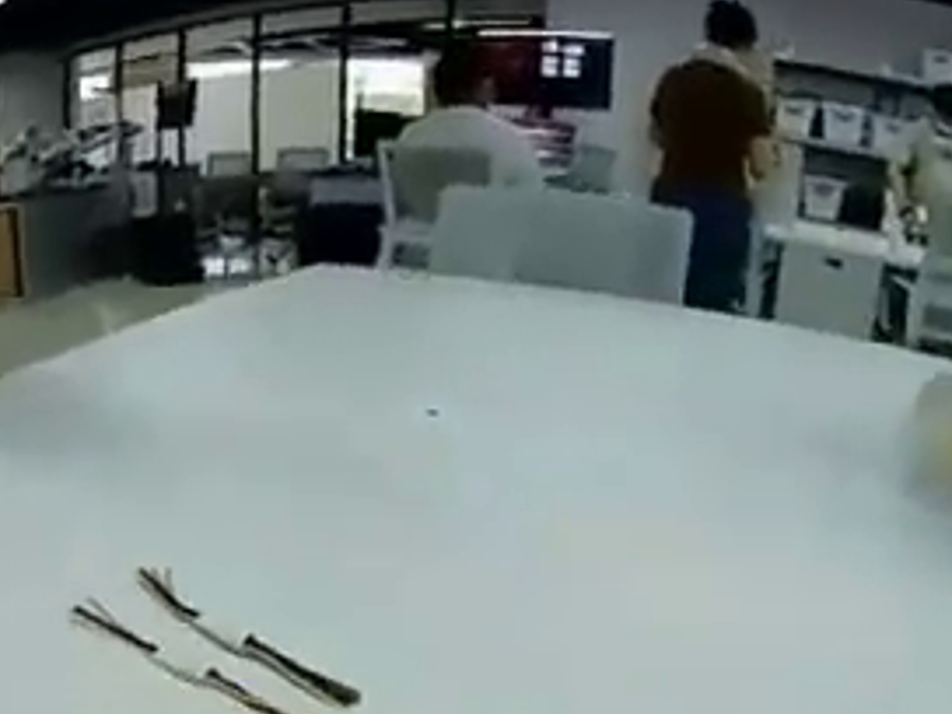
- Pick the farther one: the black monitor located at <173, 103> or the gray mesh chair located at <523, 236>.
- the black monitor
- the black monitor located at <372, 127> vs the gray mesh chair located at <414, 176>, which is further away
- the black monitor
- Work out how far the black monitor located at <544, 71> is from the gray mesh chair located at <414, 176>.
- 45.5 inches
